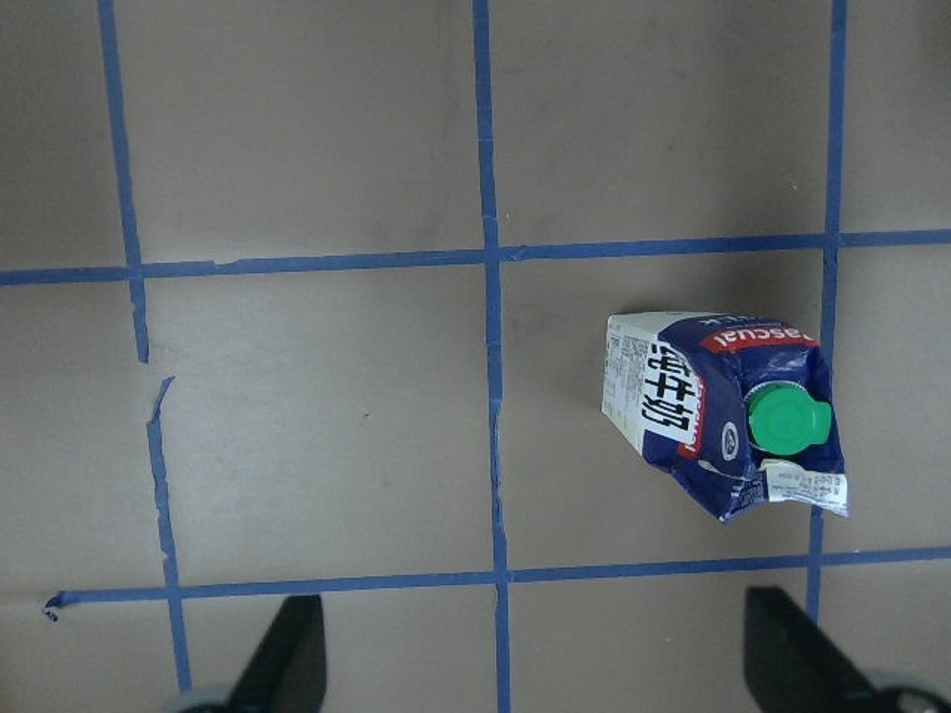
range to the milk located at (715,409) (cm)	33.1
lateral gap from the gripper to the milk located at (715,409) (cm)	right 10.1
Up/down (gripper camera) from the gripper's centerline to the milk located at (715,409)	up
